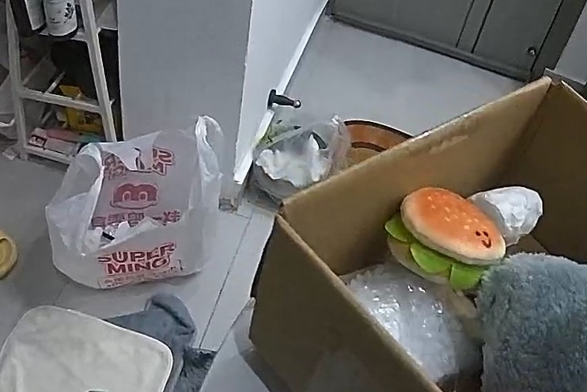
Which way, left or right in the camera view, would the grey furry plush @ (556, 321) need to slide to close the horizontal gap with the burger plush @ (442, 238)?
Answer:
left
Someone behind the camera has a finger on the burger plush @ (442, 238). Should I tell them to slide it right or left to reach the grey furry plush @ (556, 321)?
Answer:
right
Along a one-metre shelf, which could you line up fewer of, end to end: the plastic bag @ (130, 213) or the grey furry plush @ (556, 321)?
Answer:
the plastic bag
Rejecting the object shown lower in the frame, which of the burger plush @ (442, 238) or the grey furry plush @ (556, 321) would be chosen?
Answer:
the burger plush
Could a hand that only just wraps around the plastic bag @ (130, 213) manage to wrap around the grey furry plush @ (556, 321)?
Answer:
yes
